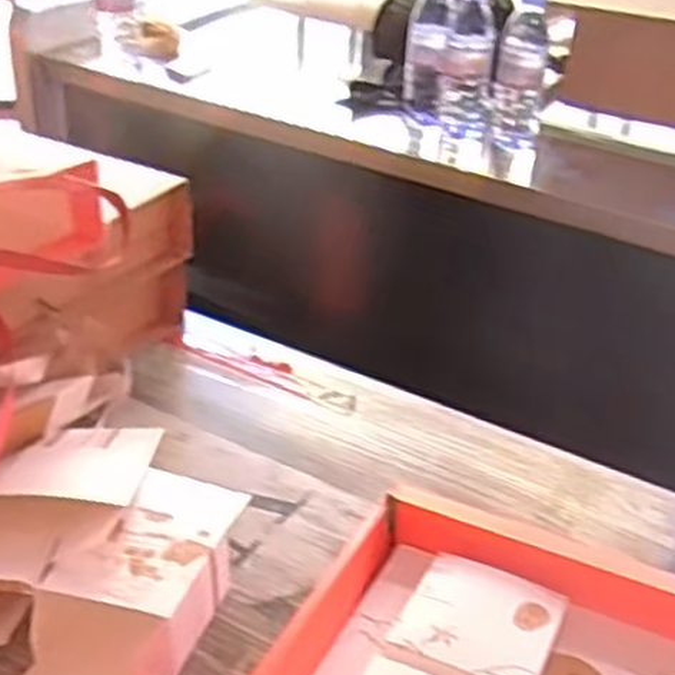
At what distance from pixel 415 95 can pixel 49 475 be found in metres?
0.78

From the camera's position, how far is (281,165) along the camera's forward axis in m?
2.14

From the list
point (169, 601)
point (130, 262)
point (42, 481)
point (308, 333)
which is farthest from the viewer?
point (308, 333)

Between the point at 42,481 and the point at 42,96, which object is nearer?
the point at 42,481

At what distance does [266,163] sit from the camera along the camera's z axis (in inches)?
84.32

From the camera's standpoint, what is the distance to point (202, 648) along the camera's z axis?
59.8 cm

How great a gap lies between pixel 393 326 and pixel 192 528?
64.46 inches

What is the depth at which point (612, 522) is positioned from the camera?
2.351 feet

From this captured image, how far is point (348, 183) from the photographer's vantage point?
7.048 ft

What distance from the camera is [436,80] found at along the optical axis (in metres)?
1.22

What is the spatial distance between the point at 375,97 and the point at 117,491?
33.55 inches

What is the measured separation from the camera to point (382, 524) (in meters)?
0.62

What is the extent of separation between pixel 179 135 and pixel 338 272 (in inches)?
18.42

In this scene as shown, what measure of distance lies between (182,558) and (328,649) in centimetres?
11.3

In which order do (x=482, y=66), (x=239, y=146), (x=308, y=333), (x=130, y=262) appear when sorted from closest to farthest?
(x=130, y=262) < (x=482, y=66) < (x=239, y=146) < (x=308, y=333)

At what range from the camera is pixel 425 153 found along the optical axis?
1.24 m

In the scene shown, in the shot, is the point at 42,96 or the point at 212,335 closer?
the point at 212,335

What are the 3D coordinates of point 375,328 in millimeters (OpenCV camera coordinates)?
(90, -21, 2253)

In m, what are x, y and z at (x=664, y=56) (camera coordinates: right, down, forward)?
(0.428, -0.367, 1.257)

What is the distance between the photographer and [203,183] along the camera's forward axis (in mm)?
2183

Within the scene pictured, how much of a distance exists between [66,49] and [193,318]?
2.460 ft

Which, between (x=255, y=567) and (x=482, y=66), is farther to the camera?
(x=482, y=66)

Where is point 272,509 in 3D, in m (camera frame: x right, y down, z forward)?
(-0.049, 0.130, 0.717)
